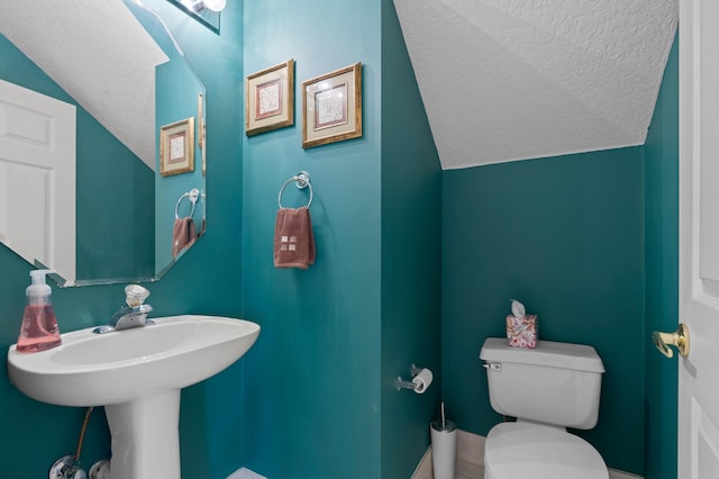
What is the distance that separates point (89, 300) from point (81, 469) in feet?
1.64

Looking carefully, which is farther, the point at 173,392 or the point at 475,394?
the point at 475,394

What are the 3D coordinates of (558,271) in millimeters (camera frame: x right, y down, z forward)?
(974, 156, 1604)

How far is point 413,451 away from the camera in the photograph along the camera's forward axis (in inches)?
56.7

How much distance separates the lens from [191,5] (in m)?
1.31

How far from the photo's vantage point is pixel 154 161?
1190mm

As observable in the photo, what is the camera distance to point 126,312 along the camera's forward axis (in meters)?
1.04

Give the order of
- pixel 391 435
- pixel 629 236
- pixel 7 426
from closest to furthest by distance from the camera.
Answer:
pixel 7 426 < pixel 391 435 < pixel 629 236

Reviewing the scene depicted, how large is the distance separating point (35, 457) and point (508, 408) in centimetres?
167

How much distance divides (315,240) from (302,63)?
2.40 ft

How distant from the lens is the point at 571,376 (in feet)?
4.44

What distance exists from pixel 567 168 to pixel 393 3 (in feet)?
3.59

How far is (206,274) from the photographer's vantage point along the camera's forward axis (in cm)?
137

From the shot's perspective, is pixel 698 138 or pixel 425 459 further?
pixel 425 459

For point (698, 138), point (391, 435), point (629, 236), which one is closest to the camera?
point (698, 138)

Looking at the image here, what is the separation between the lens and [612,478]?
149 cm

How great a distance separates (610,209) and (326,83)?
139 centimetres

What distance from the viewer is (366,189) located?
1206 millimetres

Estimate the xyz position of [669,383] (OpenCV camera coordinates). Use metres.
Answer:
(0.96, 0.45, 1.02)

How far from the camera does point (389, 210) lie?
1.24 m

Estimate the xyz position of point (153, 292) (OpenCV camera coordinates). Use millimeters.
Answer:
(-746, 193, 1188)

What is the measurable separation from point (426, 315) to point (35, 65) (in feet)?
5.47

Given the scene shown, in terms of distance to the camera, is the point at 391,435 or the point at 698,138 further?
the point at 391,435
